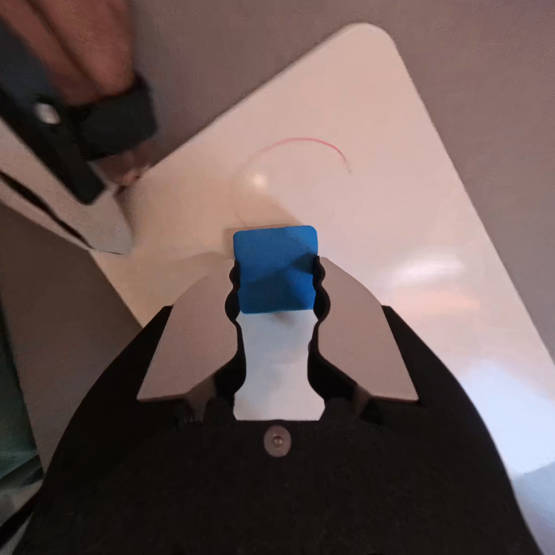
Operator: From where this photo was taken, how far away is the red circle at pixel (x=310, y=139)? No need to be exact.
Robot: 15 cm
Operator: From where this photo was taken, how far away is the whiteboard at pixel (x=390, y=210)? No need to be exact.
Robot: 15 cm
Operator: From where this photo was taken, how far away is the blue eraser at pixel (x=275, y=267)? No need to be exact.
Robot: 14 cm
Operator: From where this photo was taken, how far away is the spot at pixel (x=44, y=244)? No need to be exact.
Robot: 17 cm
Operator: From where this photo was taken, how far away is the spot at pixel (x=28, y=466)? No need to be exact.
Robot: 22 cm
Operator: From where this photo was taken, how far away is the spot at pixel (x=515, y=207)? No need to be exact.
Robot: 14 cm
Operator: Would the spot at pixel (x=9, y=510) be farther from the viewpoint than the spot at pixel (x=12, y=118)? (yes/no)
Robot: yes
